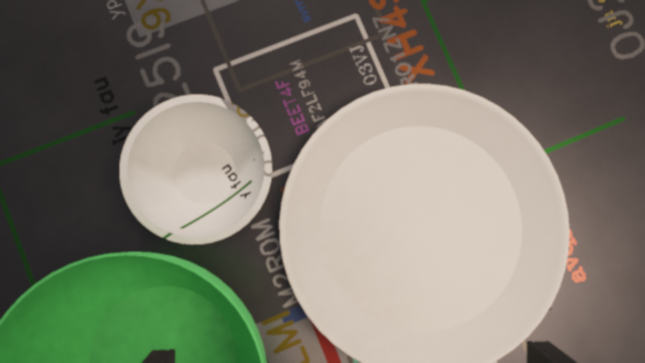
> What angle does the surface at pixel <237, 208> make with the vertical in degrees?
42
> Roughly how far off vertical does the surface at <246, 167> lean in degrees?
46
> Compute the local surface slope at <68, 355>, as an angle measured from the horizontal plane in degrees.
58
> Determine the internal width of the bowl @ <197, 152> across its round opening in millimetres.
74
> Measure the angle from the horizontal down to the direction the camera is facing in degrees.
84
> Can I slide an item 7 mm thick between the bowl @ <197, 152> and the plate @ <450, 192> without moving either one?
Yes
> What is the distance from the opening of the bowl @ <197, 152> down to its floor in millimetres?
22
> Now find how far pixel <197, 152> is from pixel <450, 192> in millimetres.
152
